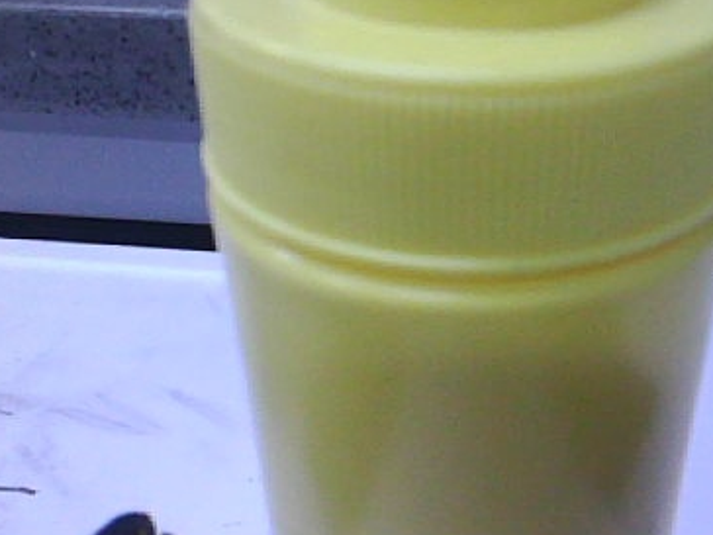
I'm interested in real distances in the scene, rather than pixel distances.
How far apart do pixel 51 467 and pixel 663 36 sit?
0.789ft

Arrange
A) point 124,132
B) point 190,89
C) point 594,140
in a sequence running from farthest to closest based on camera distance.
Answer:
point 124,132 > point 190,89 > point 594,140

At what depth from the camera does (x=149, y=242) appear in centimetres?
40.1

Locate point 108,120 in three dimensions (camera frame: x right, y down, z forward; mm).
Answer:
(-89, -53, 362)

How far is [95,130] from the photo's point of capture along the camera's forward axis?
36.7cm

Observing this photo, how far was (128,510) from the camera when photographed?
0.270 metres

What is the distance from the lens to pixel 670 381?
120 mm

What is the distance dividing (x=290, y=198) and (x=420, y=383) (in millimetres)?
24

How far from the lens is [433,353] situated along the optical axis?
102 mm

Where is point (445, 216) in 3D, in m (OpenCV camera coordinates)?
(0.009, -0.005, 0.093)

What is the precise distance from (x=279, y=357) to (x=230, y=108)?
2.9 centimetres

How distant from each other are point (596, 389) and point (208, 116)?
5.3 centimetres

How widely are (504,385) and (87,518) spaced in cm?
19.5

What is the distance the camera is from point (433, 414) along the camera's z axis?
10.7 centimetres

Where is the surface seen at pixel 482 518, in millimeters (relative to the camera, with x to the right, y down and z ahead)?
(15, 31, 116)

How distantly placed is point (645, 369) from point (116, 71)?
272 millimetres

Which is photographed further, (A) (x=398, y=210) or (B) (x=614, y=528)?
(B) (x=614, y=528)

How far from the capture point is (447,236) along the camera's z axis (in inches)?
3.71

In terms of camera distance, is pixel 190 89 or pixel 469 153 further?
pixel 190 89

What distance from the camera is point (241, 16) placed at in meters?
0.098

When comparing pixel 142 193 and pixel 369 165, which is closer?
pixel 369 165

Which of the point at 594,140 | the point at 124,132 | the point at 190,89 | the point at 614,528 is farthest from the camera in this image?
the point at 124,132

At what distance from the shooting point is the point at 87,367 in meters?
0.327
